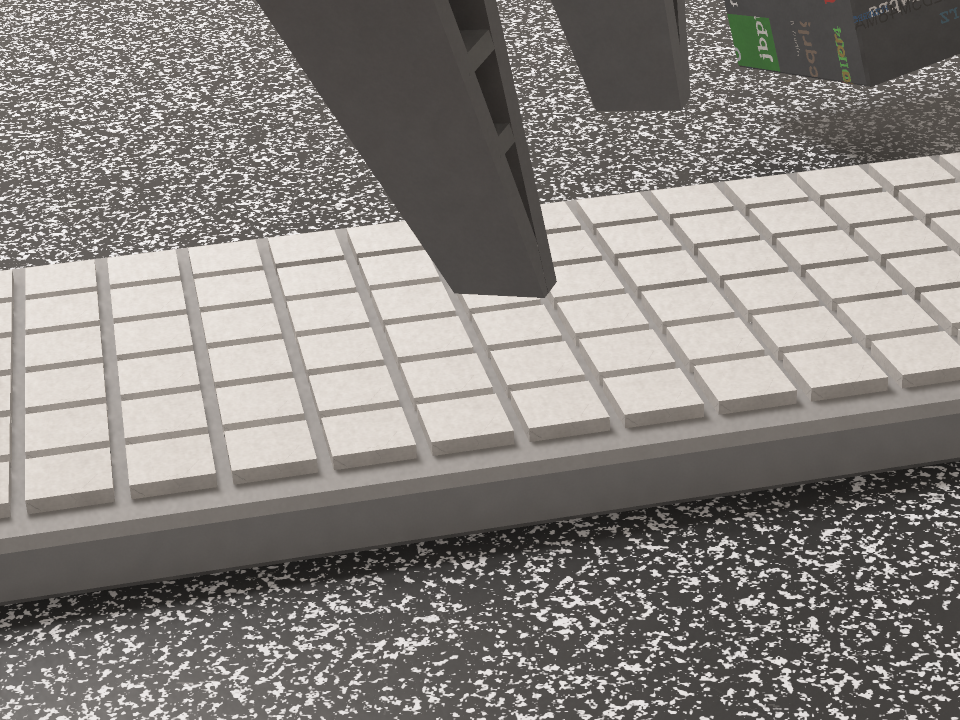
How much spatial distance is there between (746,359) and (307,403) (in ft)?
0.293

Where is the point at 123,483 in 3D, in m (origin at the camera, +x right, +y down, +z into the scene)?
(-0.067, 0.023, 0.365)

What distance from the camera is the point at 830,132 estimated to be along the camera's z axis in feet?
1.831

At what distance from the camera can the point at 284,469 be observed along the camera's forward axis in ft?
1.194

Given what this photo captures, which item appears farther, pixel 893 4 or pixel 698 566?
pixel 893 4

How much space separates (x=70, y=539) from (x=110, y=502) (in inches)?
0.47

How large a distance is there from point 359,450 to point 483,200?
5.43 inches

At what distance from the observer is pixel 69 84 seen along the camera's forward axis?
632 millimetres

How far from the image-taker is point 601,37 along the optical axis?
0.896 ft

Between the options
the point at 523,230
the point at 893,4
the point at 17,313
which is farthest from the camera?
the point at 893,4

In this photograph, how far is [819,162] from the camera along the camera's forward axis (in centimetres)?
53.7

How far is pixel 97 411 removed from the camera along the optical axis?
1.266 ft

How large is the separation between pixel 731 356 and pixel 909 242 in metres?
0.071

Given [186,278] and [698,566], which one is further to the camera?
[186,278]

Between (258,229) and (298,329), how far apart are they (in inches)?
4.04

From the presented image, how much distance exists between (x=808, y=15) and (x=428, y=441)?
0.208 m

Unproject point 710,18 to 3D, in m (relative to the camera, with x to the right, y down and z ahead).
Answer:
(0.079, -0.117, 0.665)

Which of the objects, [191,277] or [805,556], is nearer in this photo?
[805,556]

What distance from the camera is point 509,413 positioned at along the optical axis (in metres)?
0.383

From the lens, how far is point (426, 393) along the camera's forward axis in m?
0.386

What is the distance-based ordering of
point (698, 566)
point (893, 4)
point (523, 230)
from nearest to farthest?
point (523, 230) < point (698, 566) < point (893, 4)

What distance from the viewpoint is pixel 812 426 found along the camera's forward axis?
0.374 m

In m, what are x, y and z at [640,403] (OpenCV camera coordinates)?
(0.031, 0.008, 0.378)
